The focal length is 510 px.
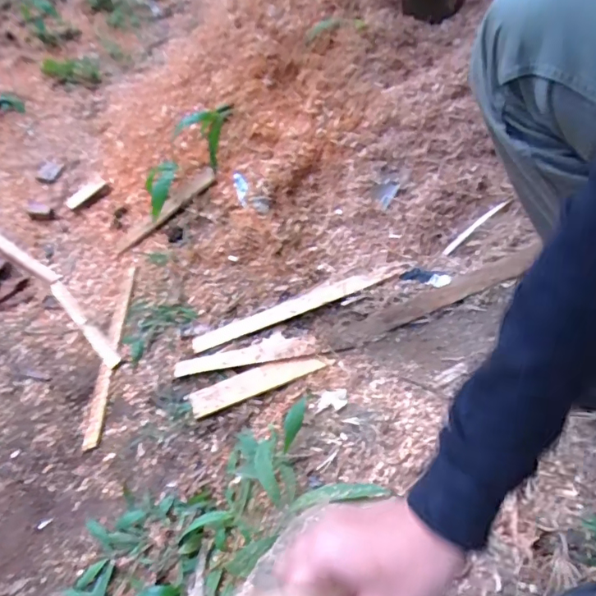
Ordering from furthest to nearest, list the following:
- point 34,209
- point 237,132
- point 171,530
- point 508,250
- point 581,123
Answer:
1. point 34,209
2. point 237,132
3. point 508,250
4. point 171,530
5. point 581,123

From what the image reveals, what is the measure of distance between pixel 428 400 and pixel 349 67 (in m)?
0.668

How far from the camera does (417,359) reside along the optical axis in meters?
0.762

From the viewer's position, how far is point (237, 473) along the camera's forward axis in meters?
0.726

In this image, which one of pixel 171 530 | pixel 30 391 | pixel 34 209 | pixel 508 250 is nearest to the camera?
pixel 171 530

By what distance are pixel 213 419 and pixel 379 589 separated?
0.532 metres

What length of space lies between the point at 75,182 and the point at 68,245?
27.7 centimetres

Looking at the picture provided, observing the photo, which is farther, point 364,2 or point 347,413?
point 364,2

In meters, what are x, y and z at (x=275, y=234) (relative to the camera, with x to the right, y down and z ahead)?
(-0.042, -0.120, 0.960)

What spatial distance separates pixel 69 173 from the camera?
1.475 m

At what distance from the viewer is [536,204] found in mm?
459

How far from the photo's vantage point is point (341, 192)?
959 mm

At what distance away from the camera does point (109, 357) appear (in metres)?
0.925

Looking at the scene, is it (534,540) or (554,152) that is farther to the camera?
(534,540)

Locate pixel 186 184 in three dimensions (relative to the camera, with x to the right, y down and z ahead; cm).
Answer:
(-25.2, -25.8, 115.7)

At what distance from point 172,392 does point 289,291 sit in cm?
27.4

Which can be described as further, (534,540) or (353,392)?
(353,392)

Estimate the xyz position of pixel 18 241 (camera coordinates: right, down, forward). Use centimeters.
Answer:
(-70.2, -14.1, 128.3)

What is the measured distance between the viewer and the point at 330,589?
31.6 cm

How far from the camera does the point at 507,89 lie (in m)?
0.379

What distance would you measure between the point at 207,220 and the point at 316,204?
242 mm

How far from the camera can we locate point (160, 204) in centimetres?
112.8

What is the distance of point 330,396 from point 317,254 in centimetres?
30.4
